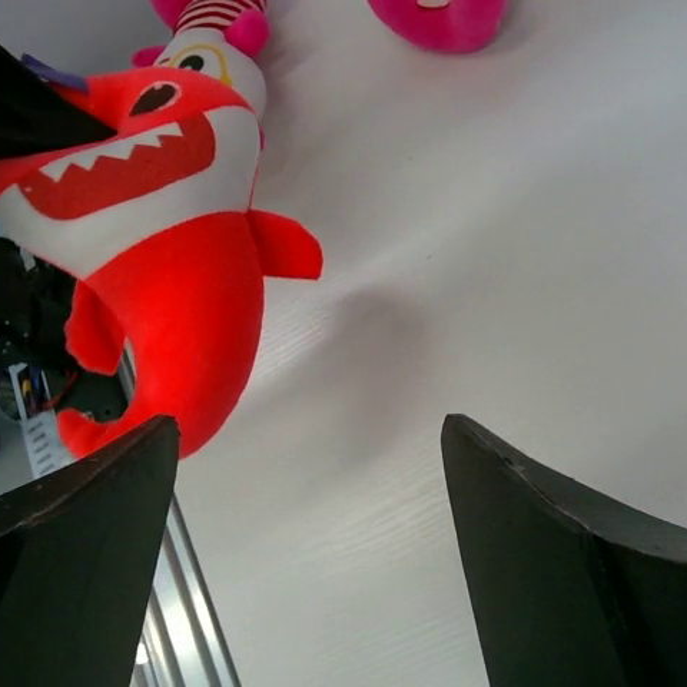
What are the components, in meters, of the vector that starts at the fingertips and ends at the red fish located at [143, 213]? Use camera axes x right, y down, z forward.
(-0.072, -0.077, 0.086)

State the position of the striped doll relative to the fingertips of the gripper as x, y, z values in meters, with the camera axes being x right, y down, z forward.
(-0.083, -0.281, 0.316)

